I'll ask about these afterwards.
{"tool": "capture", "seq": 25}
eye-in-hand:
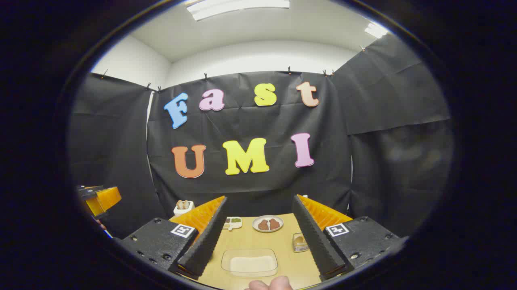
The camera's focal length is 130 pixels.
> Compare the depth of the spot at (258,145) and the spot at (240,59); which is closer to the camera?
Of the spot at (258,145) and the spot at (240,59), the camera is closer to the spot at (258,145).
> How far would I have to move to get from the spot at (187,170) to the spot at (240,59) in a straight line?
The Euclidean distance from the spot at (187,170) to the spot at (240,59) measures 61.2 inches.
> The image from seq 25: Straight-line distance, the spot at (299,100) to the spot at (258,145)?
Measured point to point, the spot at (299,100) and the spot at (258,145) are 24.0 inches apart.
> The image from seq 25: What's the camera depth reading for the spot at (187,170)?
The depth at the spot at (187,170) is 37.3 inches.
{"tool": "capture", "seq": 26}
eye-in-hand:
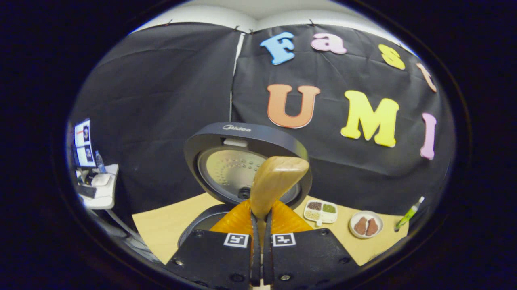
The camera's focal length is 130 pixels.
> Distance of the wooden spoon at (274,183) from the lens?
The wooden spoon at (274,183) has a depth from the camera of 3.4 inches.
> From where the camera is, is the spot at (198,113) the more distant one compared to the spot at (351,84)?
yes
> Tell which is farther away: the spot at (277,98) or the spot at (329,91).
In this photo, of the spot at (277,98) and the spot at (329,91), the more distant one is the spot at (277,98).
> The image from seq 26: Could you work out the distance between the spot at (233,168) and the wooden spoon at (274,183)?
Straight-line distance, the spot at (233,168) to the wooden spoon at (274,183): 4.9 inches.
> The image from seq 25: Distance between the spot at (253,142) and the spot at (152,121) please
The 3D distance between the spot at (253,142) and the spot at (152,121) comes to 37.7 inches.
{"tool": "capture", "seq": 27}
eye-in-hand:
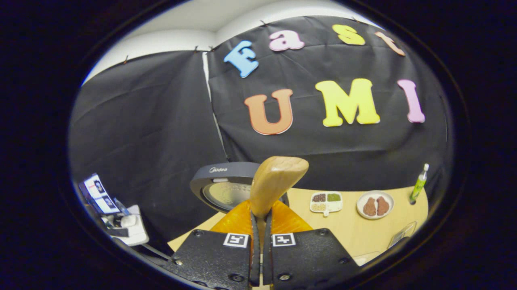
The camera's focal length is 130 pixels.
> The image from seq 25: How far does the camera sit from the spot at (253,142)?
The spot at (253,142) appears at a camera distance of 41.1 inches.
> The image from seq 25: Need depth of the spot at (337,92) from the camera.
Relative to the camera, the spot at (337,92) sits at a depth of 41.4 inches.
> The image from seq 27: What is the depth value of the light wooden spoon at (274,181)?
From where the picture was taken, the light wooden spoon at (274,181) is about 3.3 inches away.
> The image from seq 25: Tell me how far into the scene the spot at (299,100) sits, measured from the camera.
Seen from the camera, the spot at (299,100) lies at a depth of 42.6 inches.
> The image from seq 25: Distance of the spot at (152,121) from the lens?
The spot at (152,121) sits 33.5 inches from the camera.
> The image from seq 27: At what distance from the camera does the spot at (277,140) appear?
The spot at (277,140) has a depth from the camera of 31.5 inches.
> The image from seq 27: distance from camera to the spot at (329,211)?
The distance between the camera and the spot at (329,211) comes out to 17.7 inches.
